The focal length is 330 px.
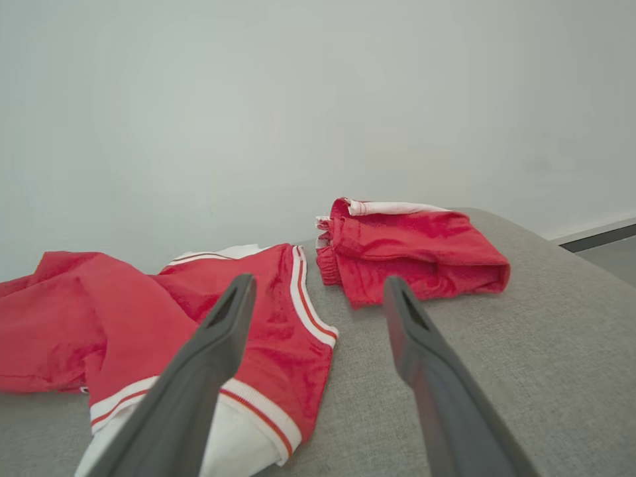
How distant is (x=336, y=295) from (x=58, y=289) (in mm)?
258

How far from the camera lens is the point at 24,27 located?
52.4cm

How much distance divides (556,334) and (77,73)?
0.743 m

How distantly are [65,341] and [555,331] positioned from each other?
0.374 metres

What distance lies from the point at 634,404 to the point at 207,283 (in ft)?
1.140

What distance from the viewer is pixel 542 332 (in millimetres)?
222

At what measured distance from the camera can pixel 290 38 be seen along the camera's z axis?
0.579m

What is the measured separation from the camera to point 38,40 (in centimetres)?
53.2

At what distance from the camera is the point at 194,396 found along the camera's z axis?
0.071m

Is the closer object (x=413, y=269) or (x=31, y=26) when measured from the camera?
(x=413, y=269)

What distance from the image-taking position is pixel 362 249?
0.906 ft

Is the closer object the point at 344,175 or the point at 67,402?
the point at 67,402

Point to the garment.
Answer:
(97, 317)

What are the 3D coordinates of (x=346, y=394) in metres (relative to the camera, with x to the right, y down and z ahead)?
(0.018, 0.103, 0.206)

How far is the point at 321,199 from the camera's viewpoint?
0.683 metres

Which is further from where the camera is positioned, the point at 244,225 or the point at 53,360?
the point at 244,225

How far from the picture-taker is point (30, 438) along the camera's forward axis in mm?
224

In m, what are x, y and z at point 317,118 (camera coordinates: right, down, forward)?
(-0.001, -0.223, 0.628)
